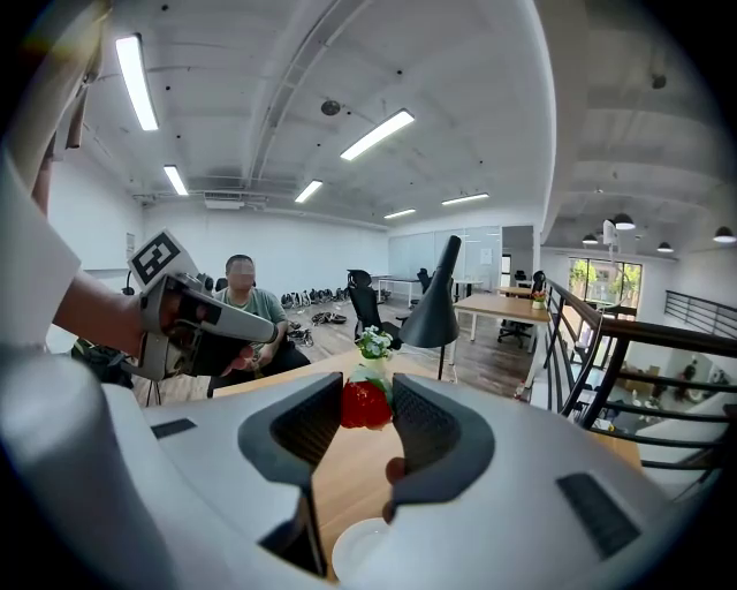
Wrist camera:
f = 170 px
lens-to-red strawberry @ (365, 406) distance: 9 centimeters
lens-to-pixel (450, 224) distance: 486 centimeters
greater camera distance (pixel (396, 337), pixel (352, 182)): Pixel (352, 182)
the red strawberry @ (365, 406) / pixel (396, 337) distance: 162 centimeters
